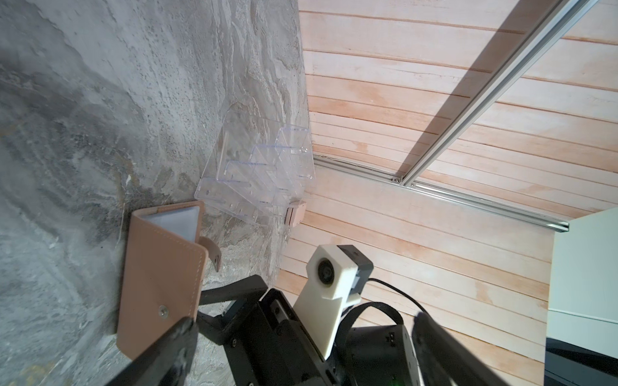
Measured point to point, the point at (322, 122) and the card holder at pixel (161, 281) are 642 millimetres apart.
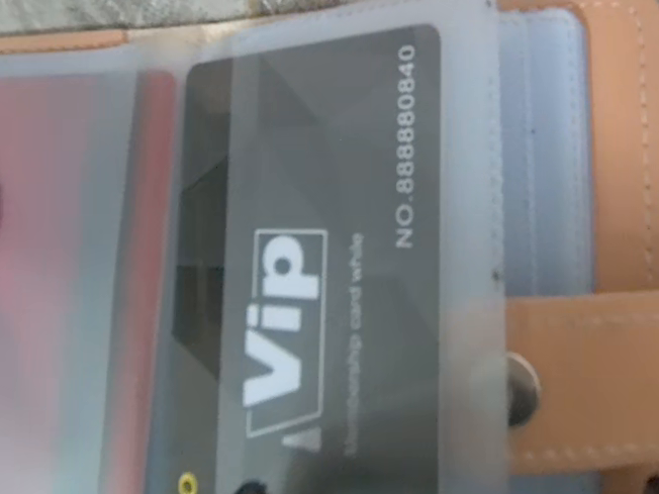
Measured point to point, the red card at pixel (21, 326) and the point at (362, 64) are 80 millimetres apart.
